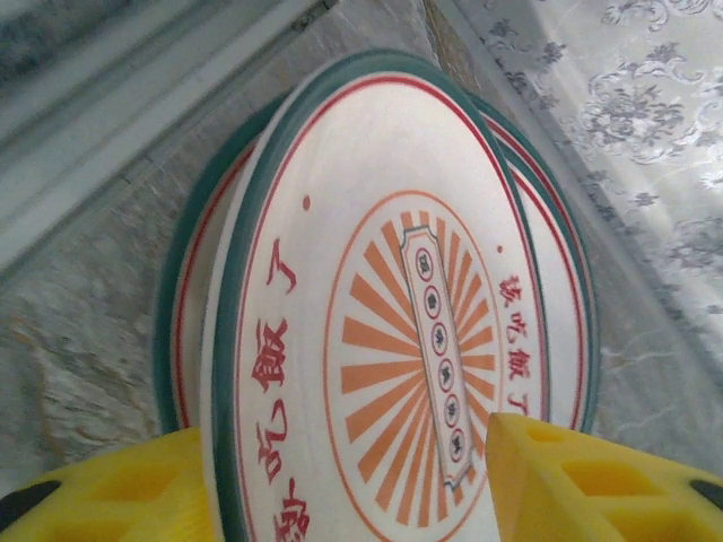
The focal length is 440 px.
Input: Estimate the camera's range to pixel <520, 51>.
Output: 26.0 centimetres.
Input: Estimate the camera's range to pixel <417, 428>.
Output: 14.3 centimetres.
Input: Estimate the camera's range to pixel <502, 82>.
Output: 26.8 centimetres.
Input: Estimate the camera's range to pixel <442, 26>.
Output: 22.7 centimetres.
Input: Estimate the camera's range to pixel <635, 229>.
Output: 31.2 centimetres.
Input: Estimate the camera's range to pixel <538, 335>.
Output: 19.6 centimetres.
